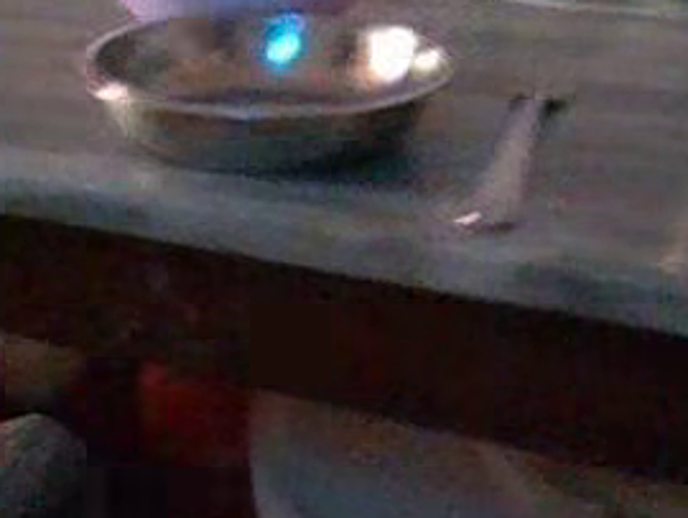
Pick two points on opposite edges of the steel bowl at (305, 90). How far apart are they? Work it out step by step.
True size ≈ 12.2 cm
Endpoints: (101, 100), (442, 85)
Size in pixels = √((442 − 101)² + (100 − 85)²) = 341 px
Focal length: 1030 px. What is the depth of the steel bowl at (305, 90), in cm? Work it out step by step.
Depth = focal length × true size ÷ size in pixels = 1030 × 12.2 ÷ 341 = 36.9 cm
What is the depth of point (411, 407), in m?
0.368
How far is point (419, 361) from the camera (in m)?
0.354
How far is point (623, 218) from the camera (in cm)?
34.5
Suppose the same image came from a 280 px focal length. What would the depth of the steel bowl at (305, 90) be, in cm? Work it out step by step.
Depth = focal length × true size ÷ size in pixels = 280 × 12.2 ÷ 341 = 10.0 cm
